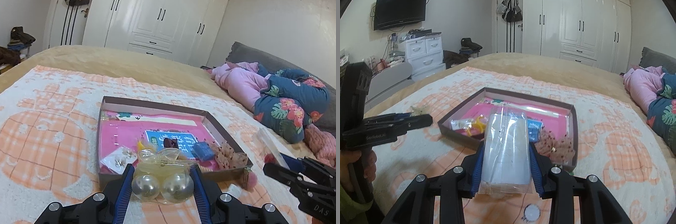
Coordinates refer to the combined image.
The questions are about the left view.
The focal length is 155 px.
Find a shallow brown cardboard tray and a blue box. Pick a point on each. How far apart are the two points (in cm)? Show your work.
Shallow brown cardboard tray: at (109, 112), depth ≈ 35.6 cm
Blue box: at (203, 152), depth ≈ 29.5 cm
Difference in the image plane ≈ 22.5 cm
Depth difference = 35.6 − 29.5 = 6.1 cm
Distance = √(difference in the image plane² + depth difference²) = √(22.5² + 6.1²) = 23.3 cm
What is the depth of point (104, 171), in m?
0.204
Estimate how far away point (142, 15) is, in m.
2.004
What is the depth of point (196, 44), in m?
2.541
